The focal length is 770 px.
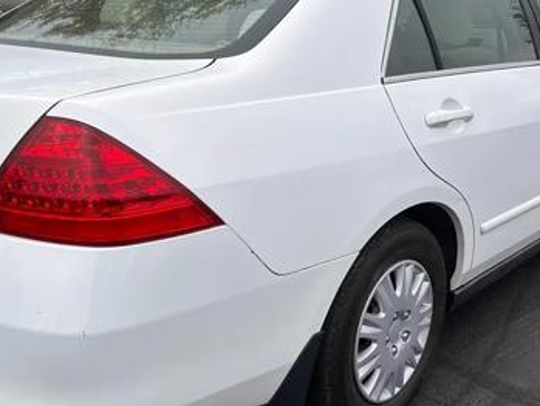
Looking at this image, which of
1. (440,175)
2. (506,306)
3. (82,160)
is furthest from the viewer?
(506,306)

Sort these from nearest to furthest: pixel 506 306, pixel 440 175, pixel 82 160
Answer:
1. pixel 82 160
2. pixel 440 175
3. pixel 506 306

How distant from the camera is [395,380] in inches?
103

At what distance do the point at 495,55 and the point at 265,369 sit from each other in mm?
1682

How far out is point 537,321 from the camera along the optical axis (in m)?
3.55

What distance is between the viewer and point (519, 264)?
336cm

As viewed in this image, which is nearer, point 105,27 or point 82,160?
point 82,160

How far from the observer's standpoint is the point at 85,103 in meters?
1.74

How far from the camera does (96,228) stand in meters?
1.70

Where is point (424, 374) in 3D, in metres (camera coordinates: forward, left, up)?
(2.81, -0.55, -0.61)

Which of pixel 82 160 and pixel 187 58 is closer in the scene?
pixel 82 160

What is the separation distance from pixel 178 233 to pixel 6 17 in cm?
176

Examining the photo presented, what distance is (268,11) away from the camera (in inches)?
89.6

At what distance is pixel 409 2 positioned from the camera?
264cm

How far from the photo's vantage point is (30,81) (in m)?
1.94

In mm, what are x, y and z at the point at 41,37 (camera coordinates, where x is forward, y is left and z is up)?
(2633, 799, 575)

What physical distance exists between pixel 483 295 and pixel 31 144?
2666 mm

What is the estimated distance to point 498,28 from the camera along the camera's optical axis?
10.3ft

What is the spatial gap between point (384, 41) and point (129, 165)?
1.06 meters

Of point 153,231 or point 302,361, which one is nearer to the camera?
point 153,231

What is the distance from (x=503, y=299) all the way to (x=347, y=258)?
1857 mm

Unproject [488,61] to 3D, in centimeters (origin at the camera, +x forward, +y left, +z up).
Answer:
(297, -83, 54)

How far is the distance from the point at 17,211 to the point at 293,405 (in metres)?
0.97
